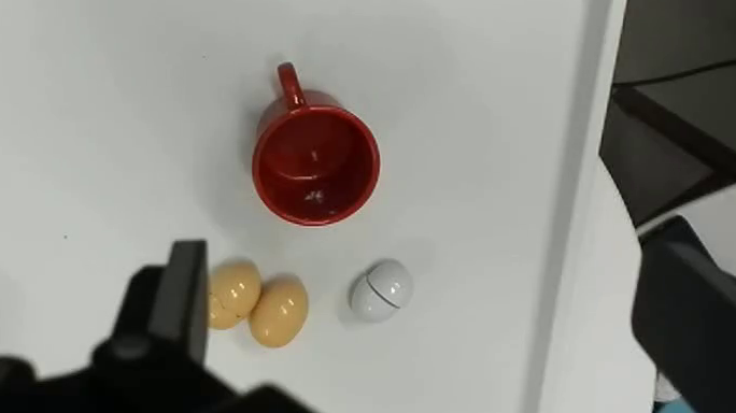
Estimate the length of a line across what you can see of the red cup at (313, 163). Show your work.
Actual span: about 9.8 cm
Opposite edges: (261, 121), (364, 204)
Span in the image = sqrt((364 - 261)^2 + (204 - 121)^2) = 132 px
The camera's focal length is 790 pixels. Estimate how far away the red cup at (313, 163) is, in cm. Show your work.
Depth = focal length * actual span / span in the image = 790 * 9.8 / 132 = 58.7 cm
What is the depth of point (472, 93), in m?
0.629
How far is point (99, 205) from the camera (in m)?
0.658
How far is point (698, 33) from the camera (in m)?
1.452
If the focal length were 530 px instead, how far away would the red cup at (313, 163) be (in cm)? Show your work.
Depth = focal length * actual span / span in the image = 530 * 9.8 / 132 = 39.3 cm
